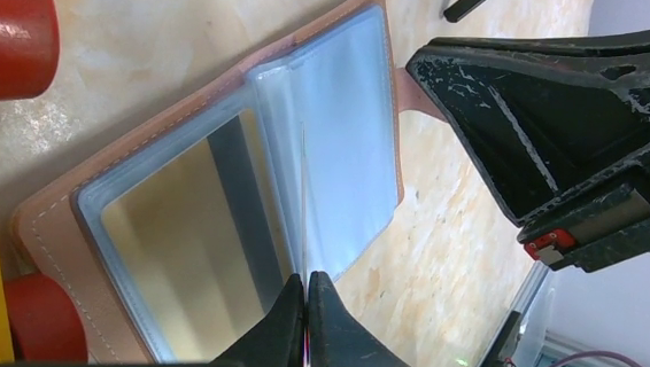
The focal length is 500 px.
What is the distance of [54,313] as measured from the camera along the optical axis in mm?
95

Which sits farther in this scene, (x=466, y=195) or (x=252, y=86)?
(x=466, y=195)

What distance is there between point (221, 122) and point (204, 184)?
0.02 m

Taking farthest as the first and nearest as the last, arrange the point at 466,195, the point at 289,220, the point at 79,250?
1. the point at 466,195
2. the point at 289,220
3. the point at 79,250

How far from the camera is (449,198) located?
0.33 meters

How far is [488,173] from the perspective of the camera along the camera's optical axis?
7.85 inches

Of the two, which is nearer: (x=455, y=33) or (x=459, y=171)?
(x=455, y=33)

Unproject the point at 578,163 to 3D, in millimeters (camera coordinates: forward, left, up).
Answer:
(180, -90, 7)

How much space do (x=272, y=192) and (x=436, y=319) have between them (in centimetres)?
25.7

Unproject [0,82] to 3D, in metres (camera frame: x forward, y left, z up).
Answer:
(0.078, 0.052, 0.016)

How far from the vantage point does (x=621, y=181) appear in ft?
0.51

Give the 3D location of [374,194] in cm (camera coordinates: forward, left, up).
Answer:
(22.3, -2.2, -0.5)

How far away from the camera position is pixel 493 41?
0.19m

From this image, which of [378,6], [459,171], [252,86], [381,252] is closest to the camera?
[252,86]

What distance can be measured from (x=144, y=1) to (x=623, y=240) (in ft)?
0.52

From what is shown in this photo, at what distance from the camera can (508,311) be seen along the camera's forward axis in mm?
587

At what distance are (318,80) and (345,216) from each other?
0.199 ft

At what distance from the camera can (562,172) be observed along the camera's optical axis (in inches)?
7.12

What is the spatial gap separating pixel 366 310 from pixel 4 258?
0.20 meters

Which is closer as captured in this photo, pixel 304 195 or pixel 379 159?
pixel 304 195

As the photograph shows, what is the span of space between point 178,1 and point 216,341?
102 millimetres

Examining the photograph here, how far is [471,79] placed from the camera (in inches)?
7.61

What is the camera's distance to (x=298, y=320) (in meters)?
0.10
